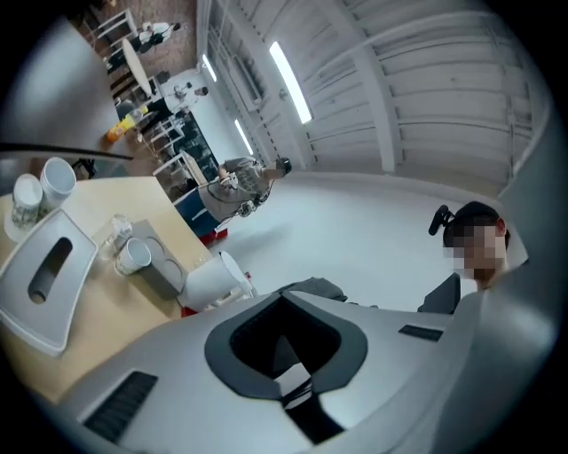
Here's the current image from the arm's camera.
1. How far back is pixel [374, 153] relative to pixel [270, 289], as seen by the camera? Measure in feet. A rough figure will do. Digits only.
2
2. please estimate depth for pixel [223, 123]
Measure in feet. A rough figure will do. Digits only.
13
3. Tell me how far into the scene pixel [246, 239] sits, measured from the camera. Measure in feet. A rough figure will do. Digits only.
6
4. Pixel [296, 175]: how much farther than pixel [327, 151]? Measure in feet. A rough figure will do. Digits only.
2
